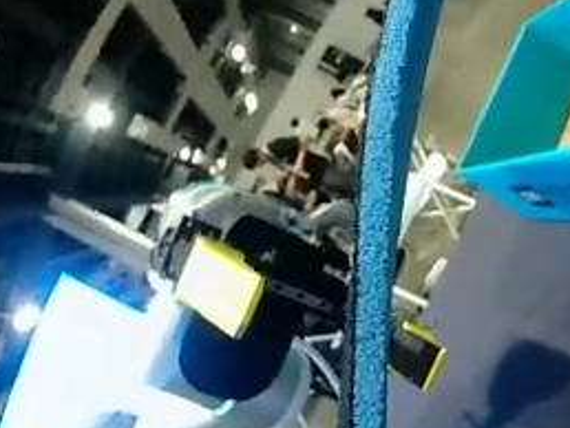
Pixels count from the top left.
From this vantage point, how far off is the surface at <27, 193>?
604.8cm
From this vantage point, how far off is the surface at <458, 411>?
57.8cm
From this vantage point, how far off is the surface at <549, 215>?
55.7cm
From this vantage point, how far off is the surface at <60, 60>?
563.3cm
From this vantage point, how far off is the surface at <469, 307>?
69.3cm
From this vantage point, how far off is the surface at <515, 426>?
44.4cm
